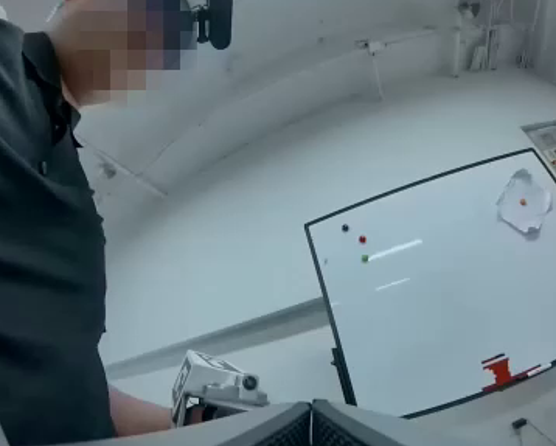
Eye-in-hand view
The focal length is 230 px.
- What's the distance from my viewpoint to point [351, 230] in meters? Reply in plain English.
- In this image, the depth of point [351, 230] is roughly 1.00 metres.
- Give me the depth of point [344, 190]. (Unit: meters) Reply in plain English.
- Relative to the camera, point [344, 190] sits at a depth of 1.70 metres.
- Which one's nearer, point [243, 311] or point [283, 156]? Reply in plain English.
- Of point [243, 311] and point [283, 156], nearest the camera position is point [243, 311].
- depth check: point [165, 286] vs point [493, 364], which is farther
Reply in plain English.
- Checking point [165, 286] against point [493, 364], the farther from the camera turns out to be point [165, 286].
- What distance is point [345, 292] from the camera at in meters? Reply in plain English.
- The camera sees point [345, 292] at a depth of 0.88 metres.
- Next, the distance between point [493, 364] and point [344, 190]. (Unit: meters) Reply in plain English.
- A string stretched from point [493, 364] to point [344, 190] would measure 1.42 metres.
- Estimate the true distance between point [345, 292] and point [243, 311]. (Unit: meters) Reply in plain English.
- The vector from point [345, 292] to point [243, 311] has a length of 0.97 metres.
